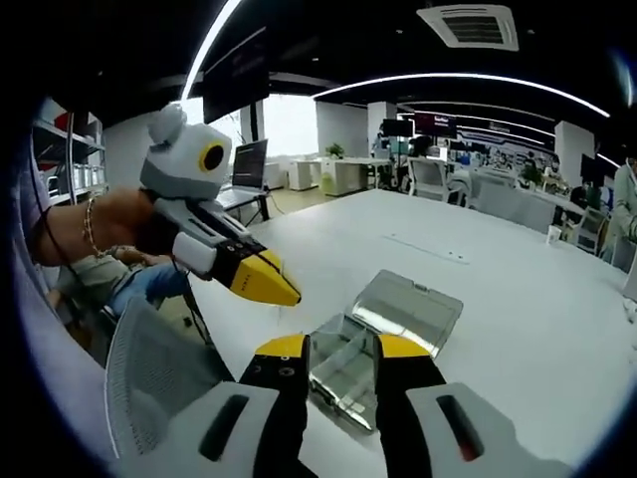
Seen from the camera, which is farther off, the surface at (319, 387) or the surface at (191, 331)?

surface at (191, 331)

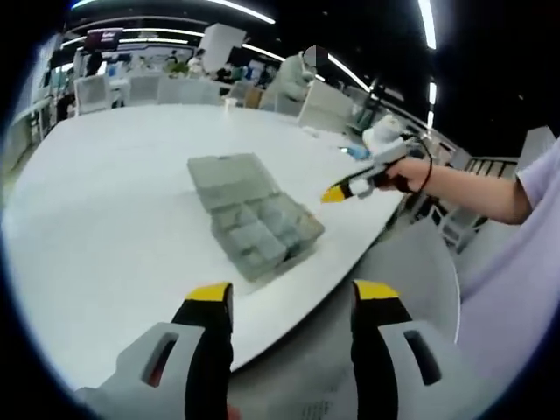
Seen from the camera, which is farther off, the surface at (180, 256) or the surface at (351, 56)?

surface at (351, 56)

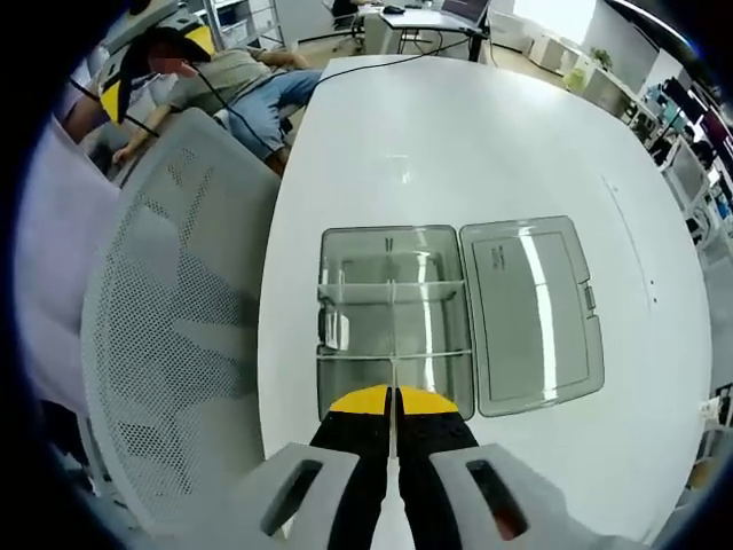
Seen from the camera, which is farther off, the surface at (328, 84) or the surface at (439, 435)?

surface at (328, 84)

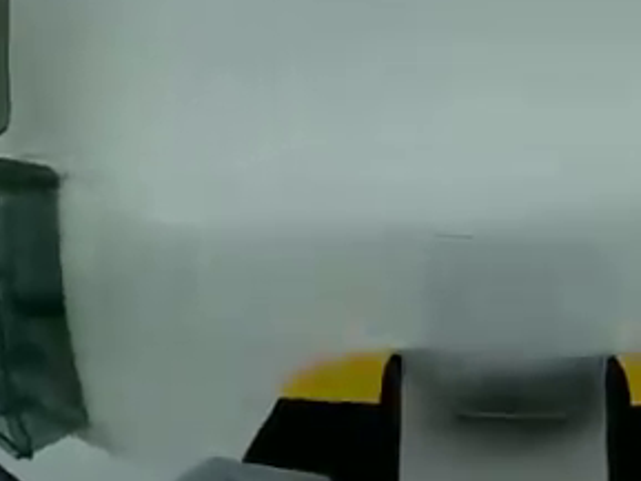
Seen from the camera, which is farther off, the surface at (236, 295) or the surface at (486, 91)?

surface at (236, 295)

